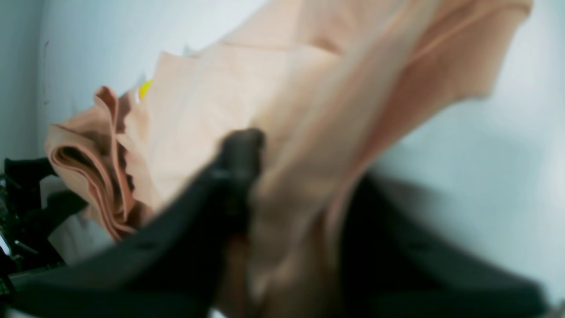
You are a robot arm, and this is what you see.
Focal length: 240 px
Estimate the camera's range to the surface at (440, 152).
9.8 cm
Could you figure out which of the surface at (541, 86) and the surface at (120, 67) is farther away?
the surface at (120, 67)
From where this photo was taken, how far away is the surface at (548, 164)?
7.9 cm
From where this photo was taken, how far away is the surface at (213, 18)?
18.0 cm
